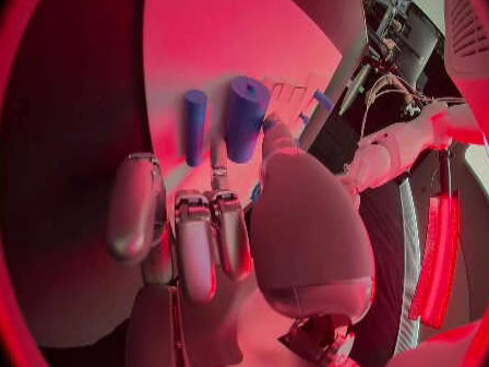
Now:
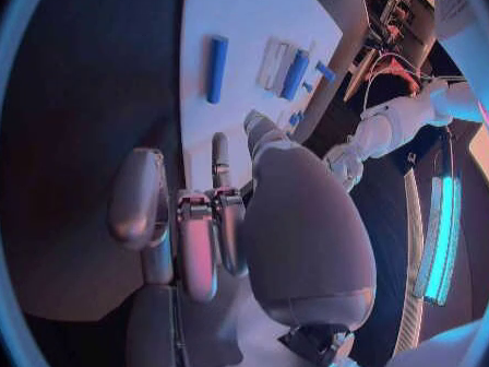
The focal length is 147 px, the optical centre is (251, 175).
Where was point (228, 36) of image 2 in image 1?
[209, 87]
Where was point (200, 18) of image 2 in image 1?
[169, 73]
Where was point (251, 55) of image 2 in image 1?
hidden
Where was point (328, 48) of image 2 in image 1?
[325, 74]
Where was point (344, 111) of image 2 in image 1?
[340, 126]
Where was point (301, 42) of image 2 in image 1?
[298, 75]
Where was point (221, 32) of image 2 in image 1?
[198, 84]
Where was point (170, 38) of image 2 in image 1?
[135, 104]
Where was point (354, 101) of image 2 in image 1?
[349, 114]
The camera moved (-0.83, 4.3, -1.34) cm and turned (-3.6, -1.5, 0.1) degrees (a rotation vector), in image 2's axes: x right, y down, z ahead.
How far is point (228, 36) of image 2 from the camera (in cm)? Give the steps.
In image 1: (209, 87)
Lens distortion: too large to triangulate
Depth ≈ 11.1 cm
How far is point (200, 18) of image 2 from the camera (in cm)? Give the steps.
In image 1: (169, 73)
Lens distortion: too large to triangulate
Depth ≈ 8.3 cm
